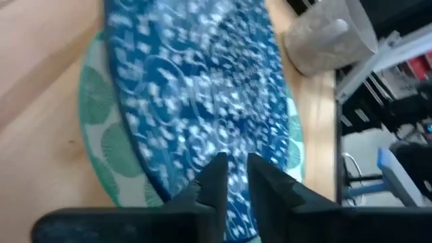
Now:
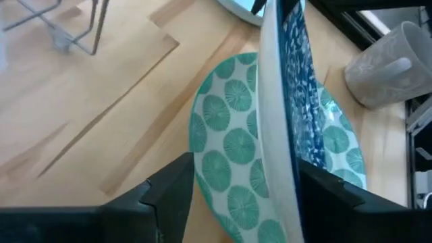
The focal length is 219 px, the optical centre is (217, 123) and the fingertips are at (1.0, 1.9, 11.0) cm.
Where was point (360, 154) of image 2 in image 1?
[298, 122]
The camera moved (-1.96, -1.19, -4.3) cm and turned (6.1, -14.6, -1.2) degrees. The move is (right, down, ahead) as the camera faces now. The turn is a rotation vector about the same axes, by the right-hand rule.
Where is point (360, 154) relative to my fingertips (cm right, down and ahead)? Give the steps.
In image 1: (298, 122)
Lens distortion: small, but the shift is too small to rely on once the turn is undone
Depth: about 25.4 cm
Right of the camera: about 16.7 cm
Down from the camera: about 3.7 cm
Offset = (right, down, depth) - fingertips = (16.7, 3.7, 25.4) - (1.0, 1.9, 11.0) = (15.7, 1.8, 14.4) cm
Between the fingers? no
